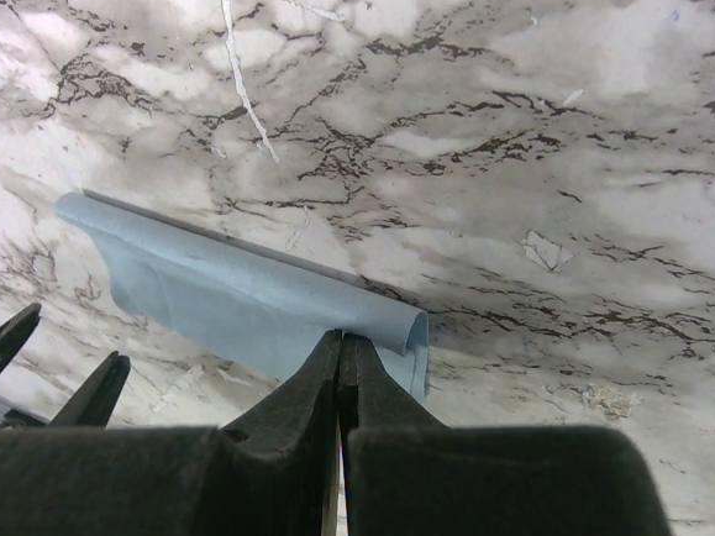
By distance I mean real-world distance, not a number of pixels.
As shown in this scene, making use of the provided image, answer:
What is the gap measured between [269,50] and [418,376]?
3.99 inches

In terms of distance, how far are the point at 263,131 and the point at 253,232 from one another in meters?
0.037

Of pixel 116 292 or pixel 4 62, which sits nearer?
pixel 4 62

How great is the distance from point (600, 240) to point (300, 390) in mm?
71

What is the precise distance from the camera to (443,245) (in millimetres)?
124

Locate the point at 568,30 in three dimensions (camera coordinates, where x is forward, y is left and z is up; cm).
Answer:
(8.4, -3.7, 4.2)

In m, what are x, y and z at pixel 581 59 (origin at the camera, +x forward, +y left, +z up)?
(0.086, -0.040, 0.037)

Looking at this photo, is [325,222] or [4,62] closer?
[325,222]

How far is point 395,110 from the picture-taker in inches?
4.26

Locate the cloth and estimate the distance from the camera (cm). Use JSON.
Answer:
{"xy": [217, 290], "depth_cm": 17.8}

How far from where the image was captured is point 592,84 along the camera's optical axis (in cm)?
8.8

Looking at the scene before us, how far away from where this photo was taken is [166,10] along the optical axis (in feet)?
0.394

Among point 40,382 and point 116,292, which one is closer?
point 116,292

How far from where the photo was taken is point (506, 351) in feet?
0.444

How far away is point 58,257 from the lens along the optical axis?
22.8 cm

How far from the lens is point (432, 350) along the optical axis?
149mm

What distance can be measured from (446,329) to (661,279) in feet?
0.187

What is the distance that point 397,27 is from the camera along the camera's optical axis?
0.320ft
